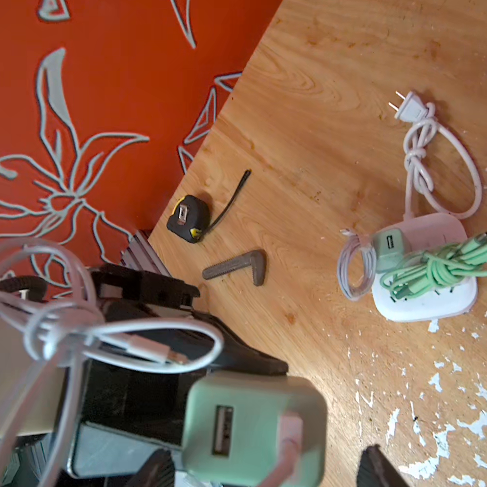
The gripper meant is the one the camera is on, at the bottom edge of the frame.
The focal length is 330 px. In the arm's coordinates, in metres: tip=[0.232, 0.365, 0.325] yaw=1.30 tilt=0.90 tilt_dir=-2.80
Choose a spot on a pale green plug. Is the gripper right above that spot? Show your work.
Pale green plug: at (235, 405)
Going straight down, the gripper lands at: (261, 463)
Error right in the picture: about -0.003 m
Error up in the picture: about 0.016 m
Picture right, in the arm's axes = (cos(yaw), sin(yaw)) = (cos(1.30), sin(1.30)) = (0.267, 0.964)
Picture up, in the arm's axes = (-sin(yaw), cos(yaw)) = (-0.964, 0.267)
Move = error right * picture right + error up * picture up = -0.003 * (0.267, 0.964) + 0.016 * (-0.964, 0.267) = (-0.016, 0.001) m
Target = tip + move = (0.232, 0.365) + (-0.016, 0.001) = (0.216, 0.366) m
Distance to move = sqrt((-0.016)^2 + 0.001^2) = 0.016 m
Lined up (within 0.02 m)? 0.016 < 0.02, so yes
